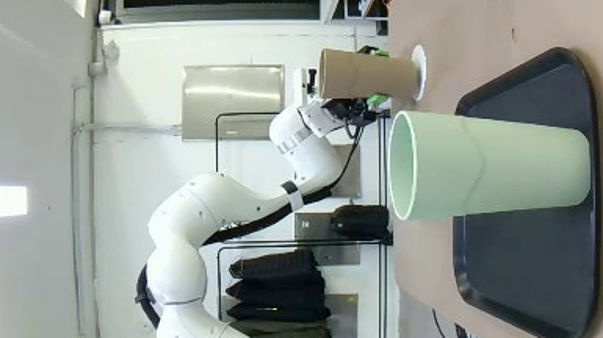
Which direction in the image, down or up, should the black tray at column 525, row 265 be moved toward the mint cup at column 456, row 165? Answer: up
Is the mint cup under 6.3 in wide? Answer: yes
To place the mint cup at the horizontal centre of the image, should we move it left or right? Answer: left
